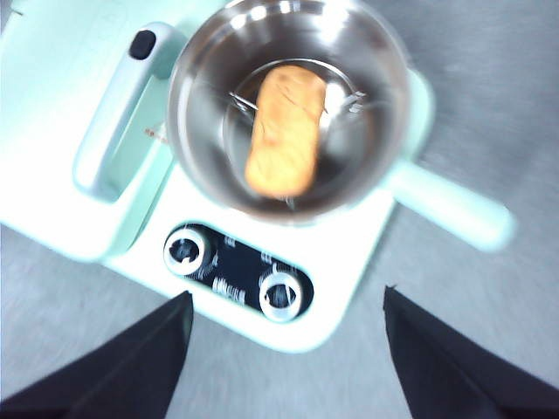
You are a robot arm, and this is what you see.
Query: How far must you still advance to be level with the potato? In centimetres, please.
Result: 14.7
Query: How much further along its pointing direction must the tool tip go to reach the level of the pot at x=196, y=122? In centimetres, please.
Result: 16.4
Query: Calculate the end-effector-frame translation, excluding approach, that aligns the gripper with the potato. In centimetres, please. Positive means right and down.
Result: -0.3, -2.7
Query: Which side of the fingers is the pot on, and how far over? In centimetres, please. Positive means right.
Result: -6.1
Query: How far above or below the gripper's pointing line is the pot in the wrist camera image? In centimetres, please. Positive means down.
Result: -3.0
